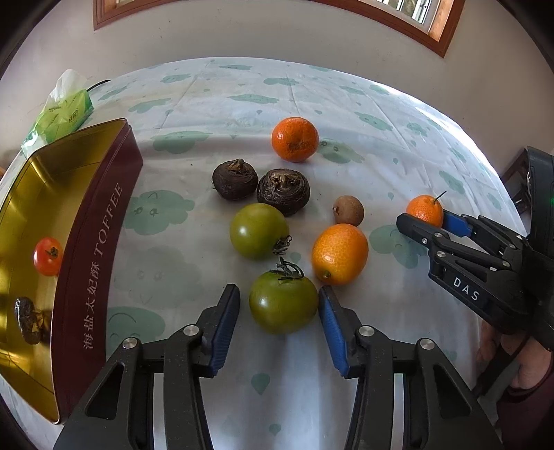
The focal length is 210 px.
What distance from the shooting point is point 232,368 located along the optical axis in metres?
0.10

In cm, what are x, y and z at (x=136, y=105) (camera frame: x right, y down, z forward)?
(-22.1, -20.0, 23.2)

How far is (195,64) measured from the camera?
1.097 feet

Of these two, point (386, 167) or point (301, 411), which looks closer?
point (301, 411)

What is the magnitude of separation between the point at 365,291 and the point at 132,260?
16.9 cm

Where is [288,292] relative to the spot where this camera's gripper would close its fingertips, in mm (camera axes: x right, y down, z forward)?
(5, -7, -30)

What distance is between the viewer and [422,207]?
0.15 metres

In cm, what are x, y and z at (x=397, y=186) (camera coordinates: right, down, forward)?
(13.0, -5.2, 20.3)

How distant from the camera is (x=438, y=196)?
20.5 centimetres

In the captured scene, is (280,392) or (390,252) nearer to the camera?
(280,392)

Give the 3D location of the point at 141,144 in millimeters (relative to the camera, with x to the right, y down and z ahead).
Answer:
(-145, -95, 178)

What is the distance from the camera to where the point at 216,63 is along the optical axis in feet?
1.11

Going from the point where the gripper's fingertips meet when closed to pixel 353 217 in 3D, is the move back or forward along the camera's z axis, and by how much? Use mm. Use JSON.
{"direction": "forward", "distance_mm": 20}

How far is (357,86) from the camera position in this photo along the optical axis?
0.37 meters

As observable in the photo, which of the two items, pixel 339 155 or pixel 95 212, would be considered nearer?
pixel 95 212

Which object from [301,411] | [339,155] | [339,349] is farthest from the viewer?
[339,155]

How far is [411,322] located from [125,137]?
0.897ft

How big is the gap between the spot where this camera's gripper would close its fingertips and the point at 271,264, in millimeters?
18

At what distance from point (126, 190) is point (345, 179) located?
19.9 cm

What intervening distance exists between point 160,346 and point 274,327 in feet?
0.18

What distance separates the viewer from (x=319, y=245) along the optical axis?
0.12 metres

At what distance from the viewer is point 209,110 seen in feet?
0.75

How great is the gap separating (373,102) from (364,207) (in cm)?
30.1

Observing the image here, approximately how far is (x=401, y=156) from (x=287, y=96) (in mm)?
187

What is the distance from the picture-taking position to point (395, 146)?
0.23 metres

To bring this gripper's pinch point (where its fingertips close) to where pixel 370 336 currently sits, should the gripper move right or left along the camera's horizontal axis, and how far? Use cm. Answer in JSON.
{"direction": "right", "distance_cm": 3.6}

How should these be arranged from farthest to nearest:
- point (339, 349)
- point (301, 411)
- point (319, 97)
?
point (319, 97) → point (301, 411) → point (339, 349)
